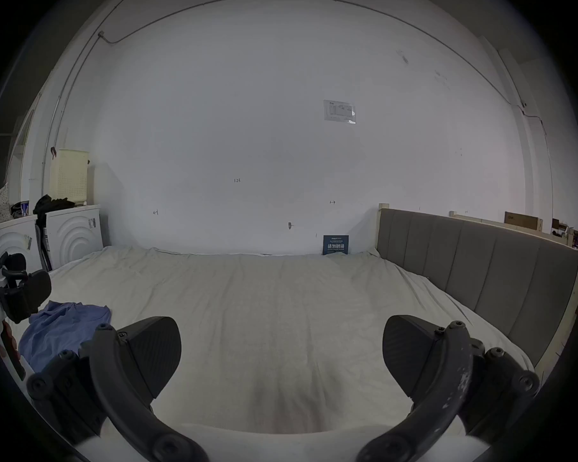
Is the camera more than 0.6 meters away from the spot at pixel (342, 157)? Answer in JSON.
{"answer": true}
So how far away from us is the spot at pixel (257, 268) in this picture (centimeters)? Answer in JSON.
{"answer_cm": 87}
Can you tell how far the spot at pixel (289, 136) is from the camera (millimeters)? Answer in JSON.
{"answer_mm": 1060}
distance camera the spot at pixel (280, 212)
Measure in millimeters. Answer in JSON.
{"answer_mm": 1139}
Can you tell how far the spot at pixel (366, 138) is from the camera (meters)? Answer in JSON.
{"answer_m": 1.08}
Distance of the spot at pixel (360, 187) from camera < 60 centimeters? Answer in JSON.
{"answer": false}
